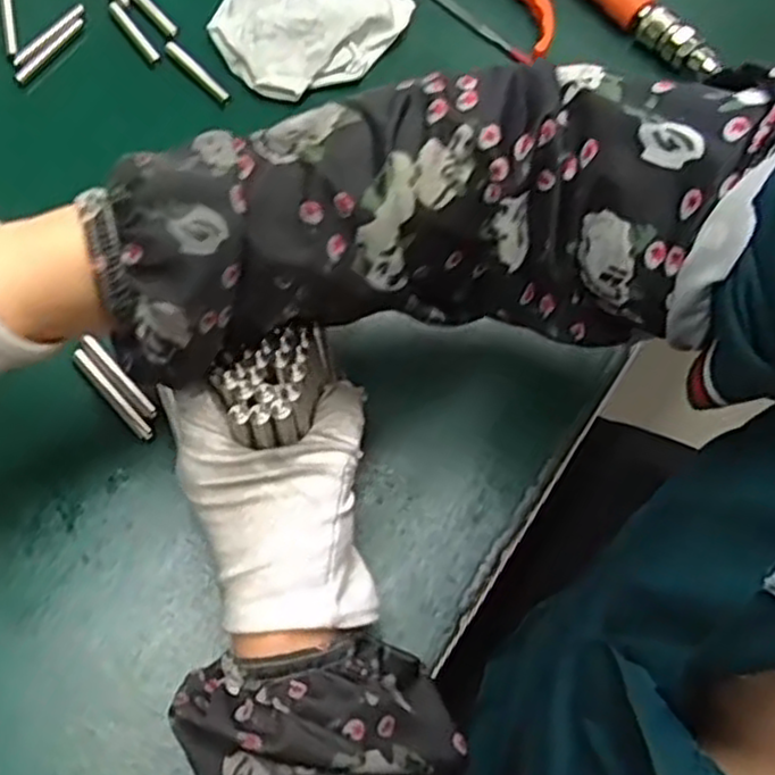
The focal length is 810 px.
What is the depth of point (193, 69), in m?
0.480
